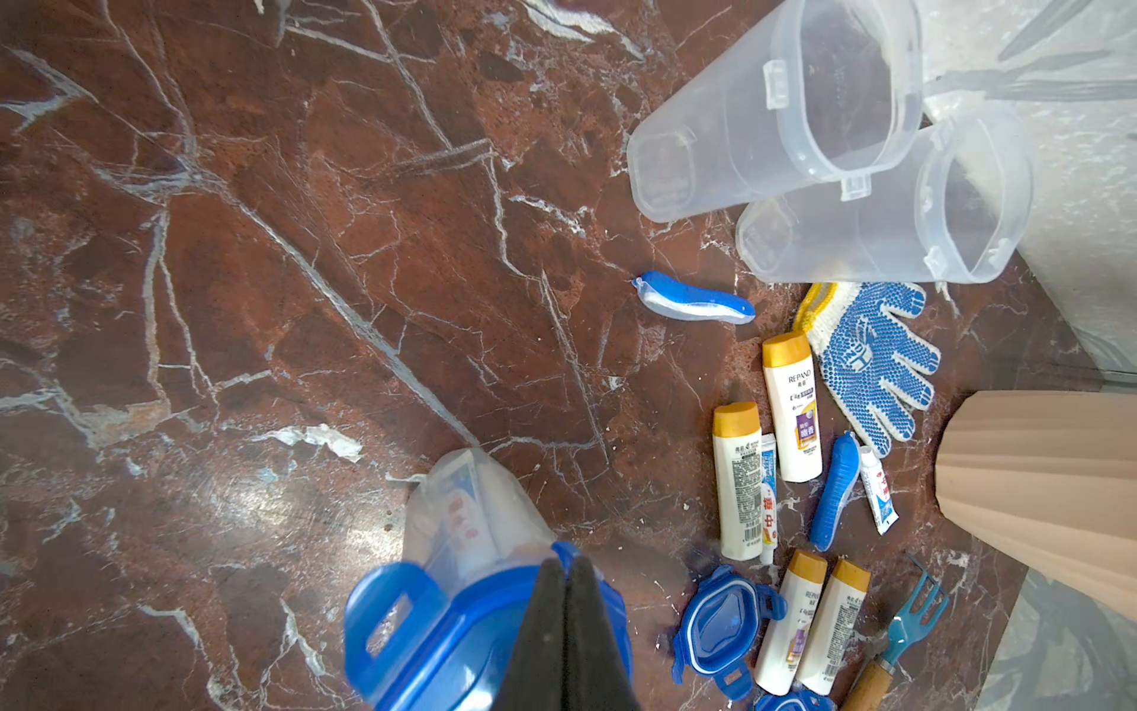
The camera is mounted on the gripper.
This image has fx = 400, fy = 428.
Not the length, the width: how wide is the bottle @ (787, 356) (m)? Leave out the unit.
0.037
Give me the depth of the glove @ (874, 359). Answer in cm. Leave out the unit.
38.6
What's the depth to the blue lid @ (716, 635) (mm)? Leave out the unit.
357
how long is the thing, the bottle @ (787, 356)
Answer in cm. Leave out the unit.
12.2
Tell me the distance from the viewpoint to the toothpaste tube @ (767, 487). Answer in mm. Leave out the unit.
347
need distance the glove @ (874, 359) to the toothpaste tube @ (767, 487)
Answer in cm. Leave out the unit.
16.6
